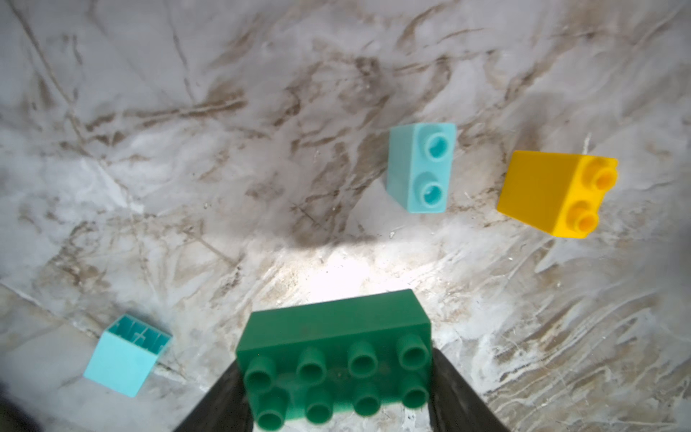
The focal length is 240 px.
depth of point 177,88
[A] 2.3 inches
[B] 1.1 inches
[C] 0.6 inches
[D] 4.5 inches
D
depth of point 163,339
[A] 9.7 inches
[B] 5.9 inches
B
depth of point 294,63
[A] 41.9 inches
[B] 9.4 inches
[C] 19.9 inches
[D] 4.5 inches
D
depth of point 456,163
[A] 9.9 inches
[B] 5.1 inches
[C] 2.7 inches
B
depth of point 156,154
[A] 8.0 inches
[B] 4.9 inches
B
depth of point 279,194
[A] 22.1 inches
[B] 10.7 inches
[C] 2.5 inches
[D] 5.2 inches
D
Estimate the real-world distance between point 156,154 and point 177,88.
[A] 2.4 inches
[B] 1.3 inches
B
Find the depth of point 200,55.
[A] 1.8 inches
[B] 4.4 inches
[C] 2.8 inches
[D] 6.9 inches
B
